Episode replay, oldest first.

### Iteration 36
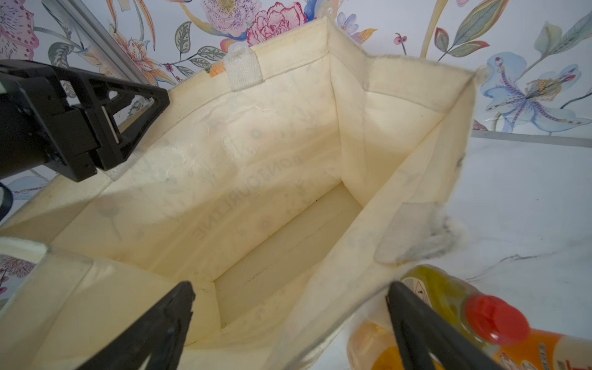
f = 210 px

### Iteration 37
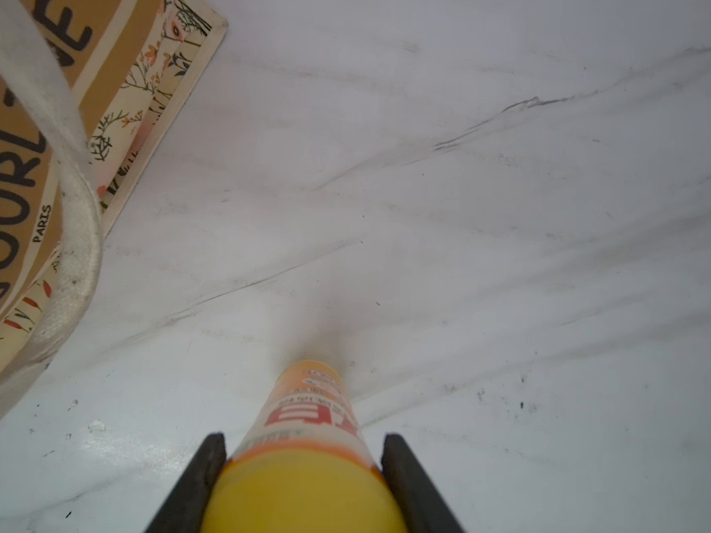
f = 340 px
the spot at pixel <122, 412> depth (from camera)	0.242 metres
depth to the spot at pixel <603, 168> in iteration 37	0.314 metres
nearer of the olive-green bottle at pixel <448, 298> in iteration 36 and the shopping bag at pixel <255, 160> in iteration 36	the olive-green bottle
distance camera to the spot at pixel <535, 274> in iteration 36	0.313 metres
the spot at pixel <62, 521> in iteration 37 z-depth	0.230 metres
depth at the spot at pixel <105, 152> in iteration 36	0.158 metres
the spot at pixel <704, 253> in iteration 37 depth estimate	0.322 metres
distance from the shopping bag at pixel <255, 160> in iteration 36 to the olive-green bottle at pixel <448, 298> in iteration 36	0.254 metres
